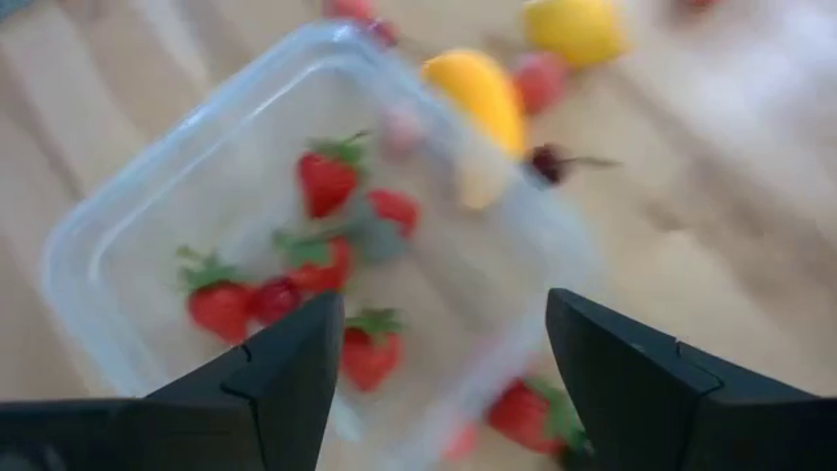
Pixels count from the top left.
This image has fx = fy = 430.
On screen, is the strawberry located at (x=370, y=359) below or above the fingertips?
below
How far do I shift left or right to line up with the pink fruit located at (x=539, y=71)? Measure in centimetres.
right: 5.8
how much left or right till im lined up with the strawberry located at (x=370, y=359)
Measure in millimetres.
left: 32
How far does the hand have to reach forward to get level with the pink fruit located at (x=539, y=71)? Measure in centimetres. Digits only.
16.0
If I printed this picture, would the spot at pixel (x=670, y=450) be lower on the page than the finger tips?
yes
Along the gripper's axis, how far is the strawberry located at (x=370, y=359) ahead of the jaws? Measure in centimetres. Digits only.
7.0
